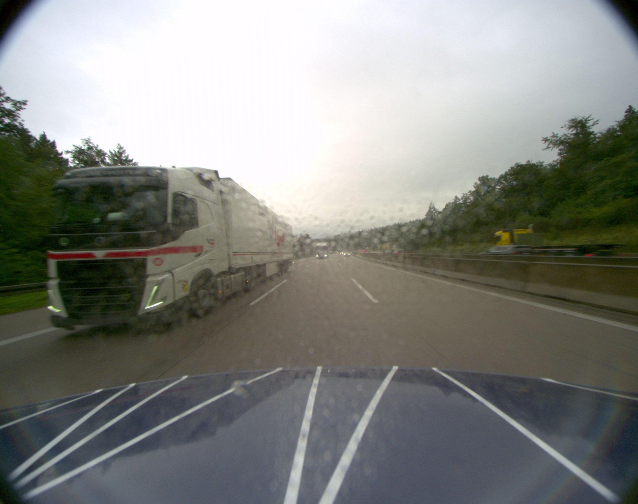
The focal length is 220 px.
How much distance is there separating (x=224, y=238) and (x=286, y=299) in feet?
9.76

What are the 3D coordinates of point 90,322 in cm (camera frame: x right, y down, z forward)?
(-445, 133, 434)

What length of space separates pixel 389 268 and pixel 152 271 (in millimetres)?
18917

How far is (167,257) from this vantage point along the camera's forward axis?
14.6 ft

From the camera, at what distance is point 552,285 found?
655 cm

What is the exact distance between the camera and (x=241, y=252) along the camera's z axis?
7991 millimetres

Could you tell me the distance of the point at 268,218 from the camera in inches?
466

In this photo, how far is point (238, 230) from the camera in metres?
7.79

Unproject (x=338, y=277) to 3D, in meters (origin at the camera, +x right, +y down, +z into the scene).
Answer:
(1.18, 1.50, 14.67)

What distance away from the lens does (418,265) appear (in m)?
16.3

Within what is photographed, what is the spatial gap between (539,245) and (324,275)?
1944cm

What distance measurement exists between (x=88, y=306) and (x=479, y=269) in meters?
12.6

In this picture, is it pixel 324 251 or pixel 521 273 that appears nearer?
pixel 521 273

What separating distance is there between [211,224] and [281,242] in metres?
8.82

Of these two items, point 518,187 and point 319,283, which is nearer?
point 319,283

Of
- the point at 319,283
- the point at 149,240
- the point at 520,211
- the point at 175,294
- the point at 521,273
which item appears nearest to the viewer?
the point at 149,240

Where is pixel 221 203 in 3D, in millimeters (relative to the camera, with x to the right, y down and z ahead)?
(-2948, -1507, 6669)

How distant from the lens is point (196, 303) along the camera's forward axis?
509 cm

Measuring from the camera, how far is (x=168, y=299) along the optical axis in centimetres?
442

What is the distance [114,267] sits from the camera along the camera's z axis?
432cm

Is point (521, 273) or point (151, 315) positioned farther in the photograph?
point (521, 273)

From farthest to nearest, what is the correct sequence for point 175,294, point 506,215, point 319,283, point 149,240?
1. point 506,215
2. point 319,283
3. point 175,294
4. point 149,240

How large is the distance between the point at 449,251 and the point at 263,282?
52907 millimetres
